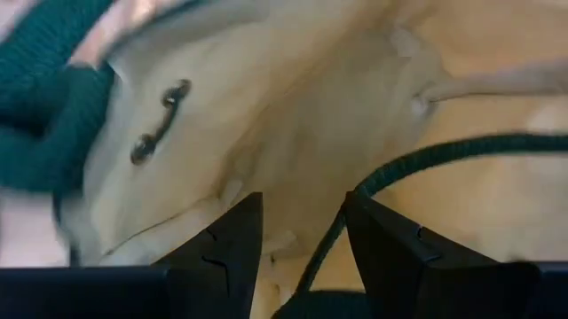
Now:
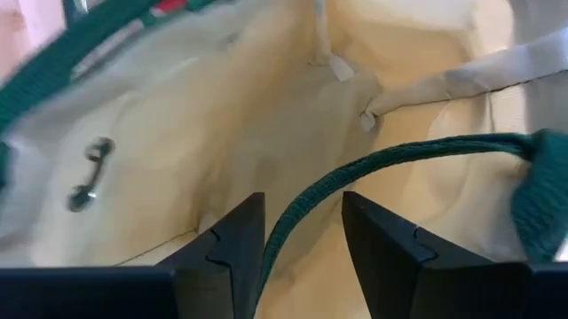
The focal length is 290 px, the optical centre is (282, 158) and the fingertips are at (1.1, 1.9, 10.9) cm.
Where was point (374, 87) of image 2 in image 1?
[436, 69]
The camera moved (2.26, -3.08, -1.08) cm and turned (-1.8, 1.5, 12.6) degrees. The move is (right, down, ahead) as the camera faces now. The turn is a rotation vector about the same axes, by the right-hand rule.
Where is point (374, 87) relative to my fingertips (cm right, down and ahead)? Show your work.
Same point in image 1: (436, 69)
Lens distortion: small
Corrected for the turn = (436, 69) rotated by (1.8, -1.5, -12.6) degrees = (404, 29)
Parallax in y = 29 - 87 = -58 px
Pixels from centre = 29 - 158 = -129 px
Depth = (focal length * move down - pixels from centre * move ahead) / parallax = (290 * (-3.08) - (-129) * (-1.08)) / (-58) = (-893.2 - 139.32) / (-58) = -1032.52 / (-58) = 17.8 cm
Right of the camera = (x - centre x) * depth / focal length = (374 - 282) * 17.8 / 290 = 5.6 cm
Down from the camera = (y - centre y) * depth / focal length = (87 - 158) * 17.8 / 290 = -4.4 cm
Offset = (right, down, depth) - fingertips = (5.6, -4.4, 17.8) - (1.1, 1.9, 10.9) = (4.5, -6.3, 6.9) cm
If I closed now, would that point be between the fingertips? no
